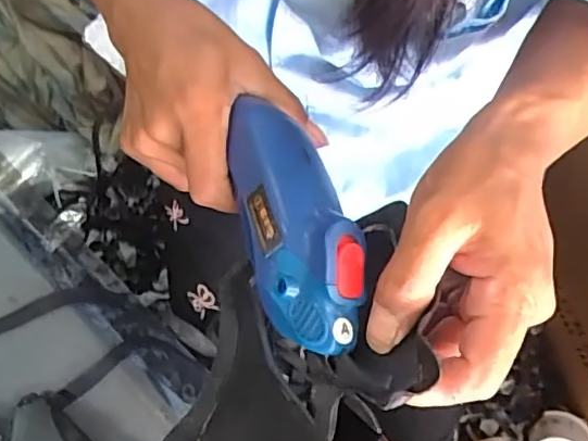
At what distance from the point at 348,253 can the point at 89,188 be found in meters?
0.98

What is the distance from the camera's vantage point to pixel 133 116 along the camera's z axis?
311 mm

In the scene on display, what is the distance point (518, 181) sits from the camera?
240mm

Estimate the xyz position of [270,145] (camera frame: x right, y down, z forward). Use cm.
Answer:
(-1.1, -3.4, 28.0)

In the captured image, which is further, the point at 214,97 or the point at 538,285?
the point at 214,97

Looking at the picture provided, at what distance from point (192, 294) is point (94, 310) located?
0.15m

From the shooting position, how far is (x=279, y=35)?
0.44 metres

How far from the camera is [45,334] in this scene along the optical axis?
389 millimetres

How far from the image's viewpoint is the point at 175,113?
28.6 cm

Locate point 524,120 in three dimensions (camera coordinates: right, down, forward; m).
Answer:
(0.100, -0.044, 0.265)

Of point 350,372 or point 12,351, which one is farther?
point 12,351

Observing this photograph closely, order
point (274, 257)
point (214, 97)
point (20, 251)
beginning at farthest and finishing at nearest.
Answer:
point (20, 251)
point (214, 97)
point (274, 257)

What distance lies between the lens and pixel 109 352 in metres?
0.38

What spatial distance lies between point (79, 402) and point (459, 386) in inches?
9.83

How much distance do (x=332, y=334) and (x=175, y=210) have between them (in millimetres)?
323

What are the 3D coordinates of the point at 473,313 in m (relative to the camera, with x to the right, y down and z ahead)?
(0.068, 0.035, 0.233)

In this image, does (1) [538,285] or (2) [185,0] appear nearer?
(1) [538,285]

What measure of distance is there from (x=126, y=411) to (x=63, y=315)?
7.3 centimetres

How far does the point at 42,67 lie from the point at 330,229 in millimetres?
1063

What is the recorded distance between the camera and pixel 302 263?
0.24 meters

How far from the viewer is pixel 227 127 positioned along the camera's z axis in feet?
0.96

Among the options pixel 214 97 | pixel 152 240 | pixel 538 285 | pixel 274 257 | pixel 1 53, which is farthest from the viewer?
pixel 1 53

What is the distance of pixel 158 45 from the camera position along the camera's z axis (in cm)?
29.6
